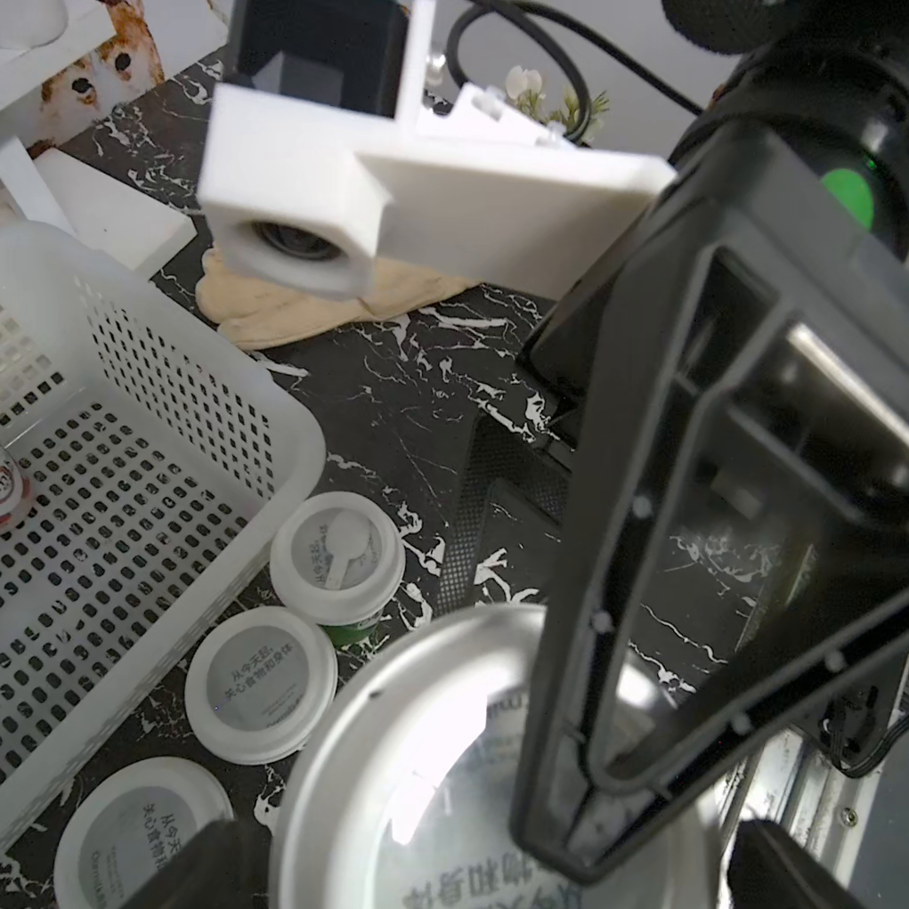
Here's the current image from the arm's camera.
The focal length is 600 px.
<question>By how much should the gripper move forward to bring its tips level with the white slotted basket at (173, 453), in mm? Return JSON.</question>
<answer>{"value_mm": 325}</answer>
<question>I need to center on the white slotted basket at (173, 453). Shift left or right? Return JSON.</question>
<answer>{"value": "left"}</answer>
